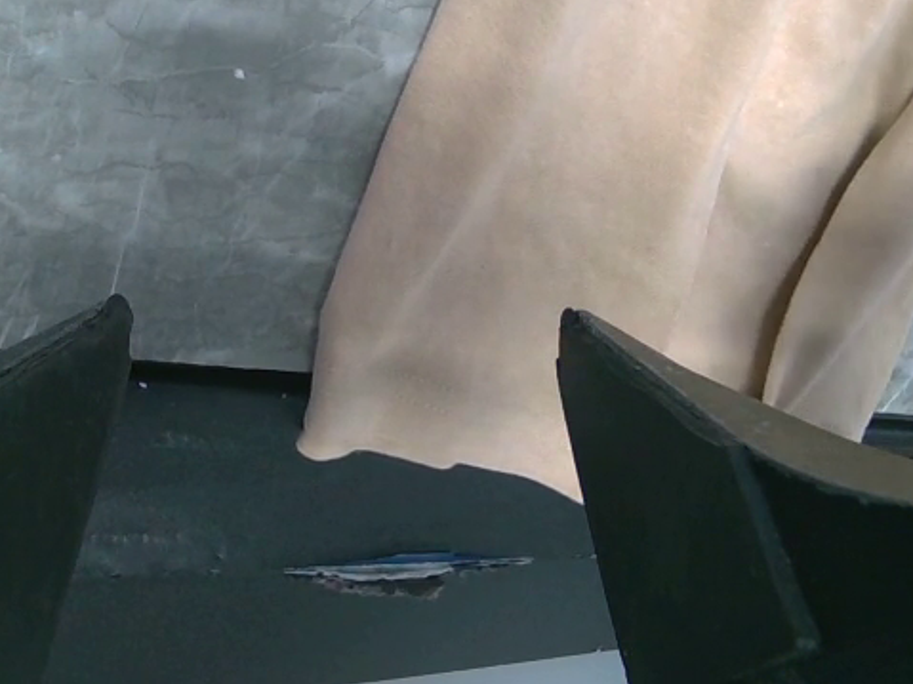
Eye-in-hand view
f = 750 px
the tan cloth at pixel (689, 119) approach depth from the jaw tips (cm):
10
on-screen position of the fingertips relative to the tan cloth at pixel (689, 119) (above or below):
below
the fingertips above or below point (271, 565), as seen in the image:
above
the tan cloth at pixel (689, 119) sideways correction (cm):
right 10
